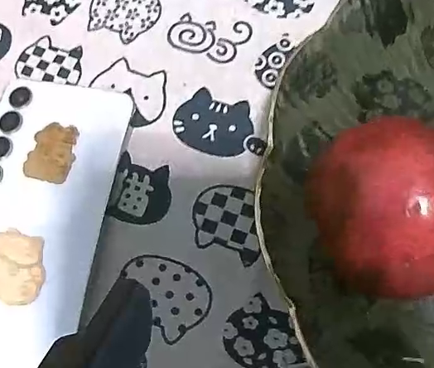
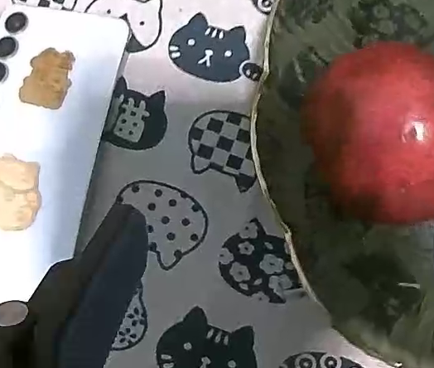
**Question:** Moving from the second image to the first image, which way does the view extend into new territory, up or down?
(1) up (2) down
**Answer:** 1

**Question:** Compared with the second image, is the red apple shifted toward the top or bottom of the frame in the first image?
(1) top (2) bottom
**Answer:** 2

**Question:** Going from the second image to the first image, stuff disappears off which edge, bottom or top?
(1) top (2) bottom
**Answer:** 2

